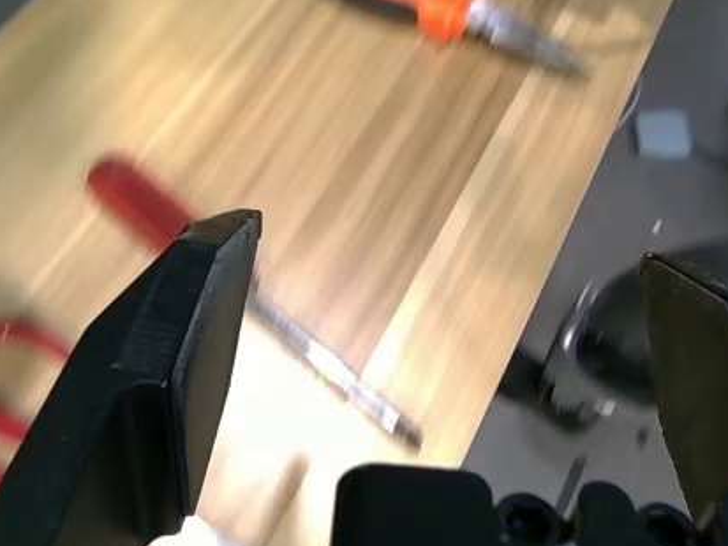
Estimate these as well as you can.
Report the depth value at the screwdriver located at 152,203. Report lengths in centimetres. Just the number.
29.6
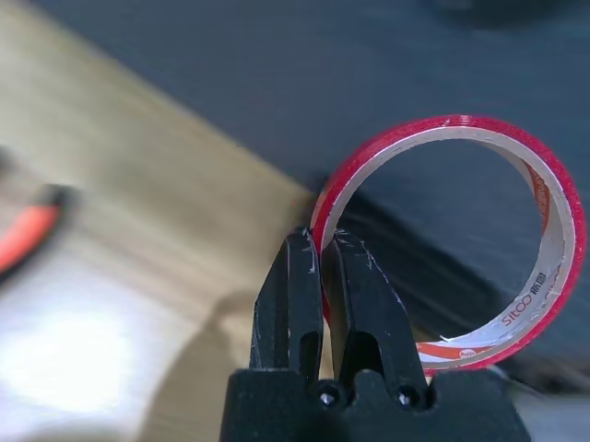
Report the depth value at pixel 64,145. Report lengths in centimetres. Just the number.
21.3
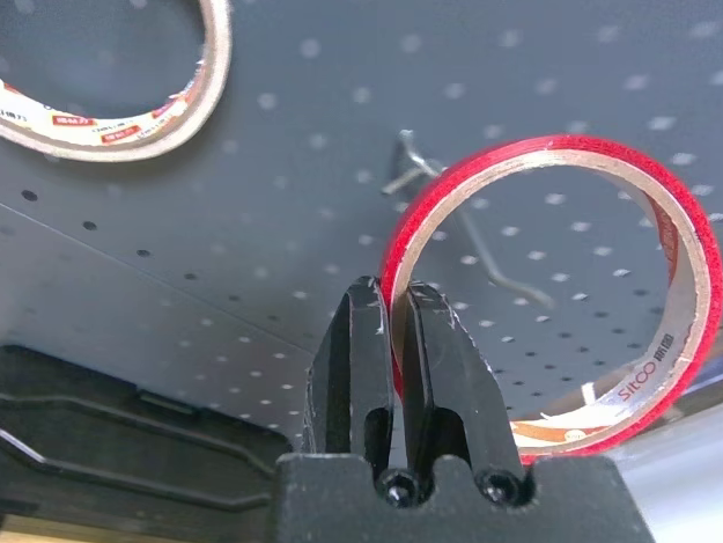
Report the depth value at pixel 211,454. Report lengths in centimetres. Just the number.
29.1
